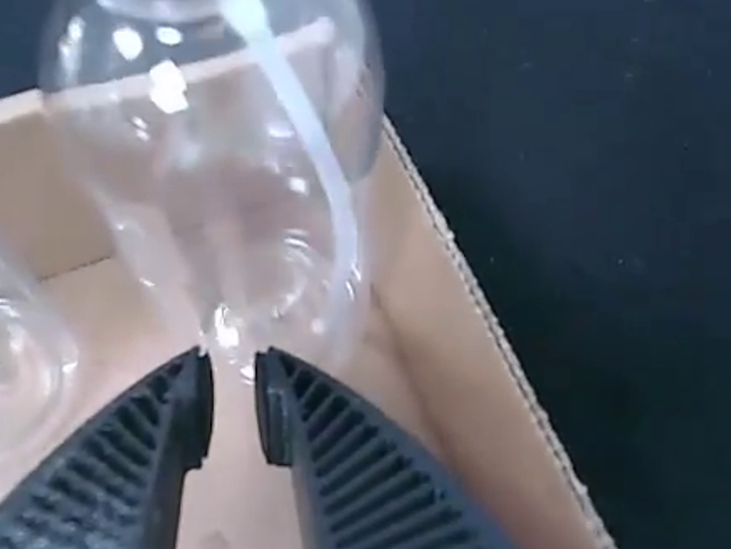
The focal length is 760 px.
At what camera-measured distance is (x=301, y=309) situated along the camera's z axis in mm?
158

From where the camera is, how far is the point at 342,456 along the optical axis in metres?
0.101

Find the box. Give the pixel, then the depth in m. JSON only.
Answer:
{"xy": [471, 334], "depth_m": 0.118}

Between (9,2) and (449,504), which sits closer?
(449,504)

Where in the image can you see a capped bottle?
(212, 115)

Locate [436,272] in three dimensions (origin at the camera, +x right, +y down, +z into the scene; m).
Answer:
(0.011, 0.000, 0.125)

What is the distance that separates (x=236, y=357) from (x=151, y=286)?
26 millimetres

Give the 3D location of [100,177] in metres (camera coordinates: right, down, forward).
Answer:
(-0.053, -0.019, 0.147)

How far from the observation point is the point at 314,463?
10.0 cm

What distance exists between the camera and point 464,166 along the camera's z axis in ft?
0.606

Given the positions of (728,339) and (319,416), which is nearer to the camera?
(319,416)

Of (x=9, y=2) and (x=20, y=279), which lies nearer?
(x=20, y=279)

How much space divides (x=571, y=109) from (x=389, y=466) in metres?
0.124

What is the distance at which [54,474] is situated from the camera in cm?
9.0

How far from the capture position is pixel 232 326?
0.158 metres

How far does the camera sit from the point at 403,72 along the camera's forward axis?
19.6 cm

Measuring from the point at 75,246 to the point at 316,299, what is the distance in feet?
0.179

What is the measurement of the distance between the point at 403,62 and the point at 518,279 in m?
0.065

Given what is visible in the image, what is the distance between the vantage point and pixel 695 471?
15.6cm
